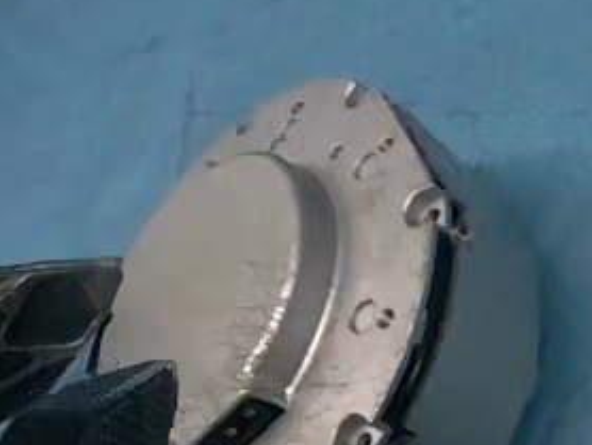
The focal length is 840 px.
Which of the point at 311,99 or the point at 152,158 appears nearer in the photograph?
the point at 311,99

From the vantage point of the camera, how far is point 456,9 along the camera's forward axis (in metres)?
0.220

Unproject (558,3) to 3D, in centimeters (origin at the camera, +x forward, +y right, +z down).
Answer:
(19.6, 6.1, -5.1)

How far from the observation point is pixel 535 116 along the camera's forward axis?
0.605 ft

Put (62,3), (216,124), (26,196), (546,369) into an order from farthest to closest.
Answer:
(62,3), (26,196), (216,124), (546,369)

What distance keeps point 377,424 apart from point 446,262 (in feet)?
0.091

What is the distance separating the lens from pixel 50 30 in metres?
0.430

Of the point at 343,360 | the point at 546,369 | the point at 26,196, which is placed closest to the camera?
the point at 343,360

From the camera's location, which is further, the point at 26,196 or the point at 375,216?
the point at 26,196

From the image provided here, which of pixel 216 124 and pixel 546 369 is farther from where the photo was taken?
pixel 216 124

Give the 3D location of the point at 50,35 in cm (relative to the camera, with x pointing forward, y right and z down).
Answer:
(42.8, -11.8, -9.0)

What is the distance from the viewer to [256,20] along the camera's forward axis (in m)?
0.291

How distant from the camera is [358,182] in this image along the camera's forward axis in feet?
0.486

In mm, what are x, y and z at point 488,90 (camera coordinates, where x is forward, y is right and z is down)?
(198, 45, -31)

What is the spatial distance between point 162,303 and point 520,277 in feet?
0.217

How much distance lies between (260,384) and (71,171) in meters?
0.222

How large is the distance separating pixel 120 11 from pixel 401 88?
0.644ft

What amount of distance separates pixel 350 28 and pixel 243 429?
14.6 cm

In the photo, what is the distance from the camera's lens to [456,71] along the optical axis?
0.686 ft

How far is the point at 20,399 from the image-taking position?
169 millimetres

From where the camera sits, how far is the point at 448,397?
0.425ft

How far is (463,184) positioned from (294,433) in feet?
0.166

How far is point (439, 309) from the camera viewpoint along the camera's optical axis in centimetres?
12.9
